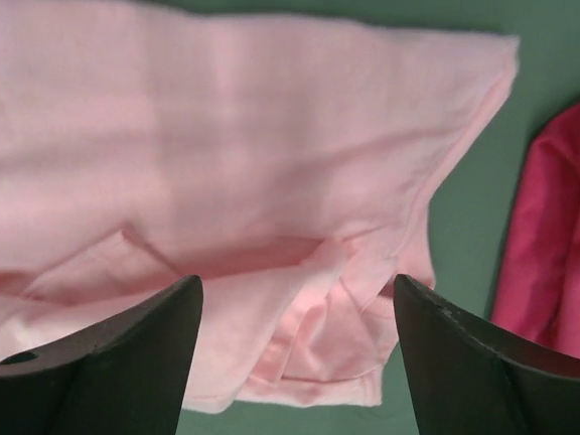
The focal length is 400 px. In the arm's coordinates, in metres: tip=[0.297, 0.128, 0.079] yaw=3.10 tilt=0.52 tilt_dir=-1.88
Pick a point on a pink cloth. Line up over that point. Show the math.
Pink cloth: pixel (268, 157)
Where the gripper would land: (281, 226)
Gap right in the image ~ -0.005 m
Gap up in the image ~ 0.036 m
Image right, in the arm's axes = (cos(yaw), sin(yaw)) = (cos(3.10), sin(3.10)) = (-0.999, 0.042)
Image up, in the arm's axes = (-sin(yaw), cos(yaw)) = (-0.042, -0.999)
Move = gap right * image right + gap up * image up = -0.005 * (-0.999, 0.042) + 0.036 * (-0.042, -0.999) = (0.003, -0.036) m
Goal = tip + move = (0.297, 0.128) + (0.003, -0.036) = (0.300, 0.092) m
Length of the move = sqrt(0.003**2 + (-0.036)**2) = 0.036 m
Lined up already (within 0.02 m)? 0.036 >= 0.02, so no
